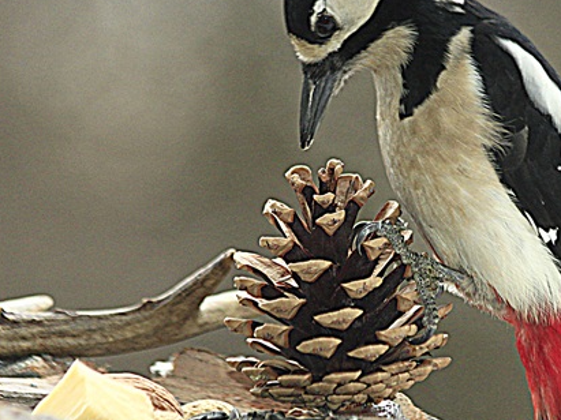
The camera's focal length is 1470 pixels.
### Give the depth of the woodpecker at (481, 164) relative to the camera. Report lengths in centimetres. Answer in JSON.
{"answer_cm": 45.2}

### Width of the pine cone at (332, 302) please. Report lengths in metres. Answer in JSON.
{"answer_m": 0.066}

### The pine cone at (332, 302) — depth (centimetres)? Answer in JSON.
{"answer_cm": 43.3}

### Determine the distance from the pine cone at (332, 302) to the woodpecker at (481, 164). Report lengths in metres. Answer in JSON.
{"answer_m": 0.065}

